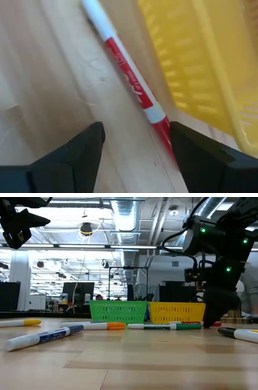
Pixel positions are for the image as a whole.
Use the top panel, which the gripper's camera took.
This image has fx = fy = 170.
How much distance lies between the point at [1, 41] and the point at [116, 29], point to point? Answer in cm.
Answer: approx. 6.3 cm
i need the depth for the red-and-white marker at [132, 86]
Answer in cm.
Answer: approx. 10.7 cm
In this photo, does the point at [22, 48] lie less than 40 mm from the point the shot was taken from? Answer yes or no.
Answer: no
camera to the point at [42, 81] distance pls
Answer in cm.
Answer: approx. 9.2 cm
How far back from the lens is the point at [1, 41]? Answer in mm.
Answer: approx. 85 mm
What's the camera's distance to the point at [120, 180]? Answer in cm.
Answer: approx. 10.9 cm
